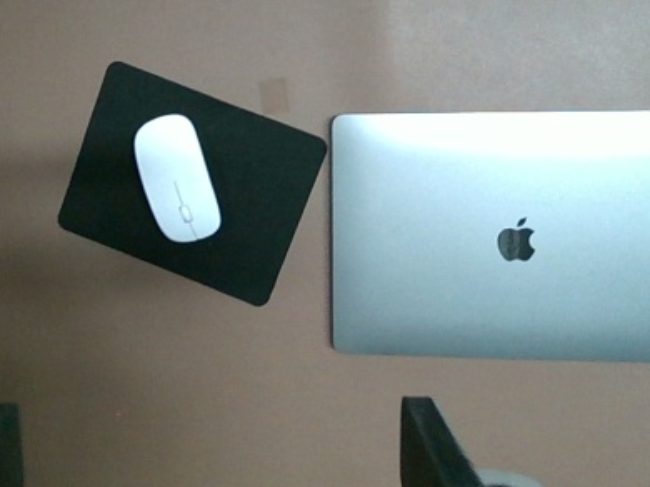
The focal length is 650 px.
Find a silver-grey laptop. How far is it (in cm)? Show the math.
Location: (510, 235)
Edges: (523, 112), (523, 357)
Apparent size = 357 - 112 = 245 px
True size ~ 20.9 cm
Depth = focal length * true size / apparent size = 650 * 20.9 / 245 = 55.4 cm
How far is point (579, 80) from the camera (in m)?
0.523
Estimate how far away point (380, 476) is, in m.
0.589
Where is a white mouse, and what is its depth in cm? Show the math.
Location: (177, 185)
Edges: (157, 119), (194, 240)
Apparent size = sqrt((194 - 157)**2 + (240 - 119)**2) = 127 px
True size ~ 11.0 cm
Depth = focal length * true size / apparent size = 650 * 11.0 / 127 = 56.3 cm
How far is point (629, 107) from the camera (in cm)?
52.0
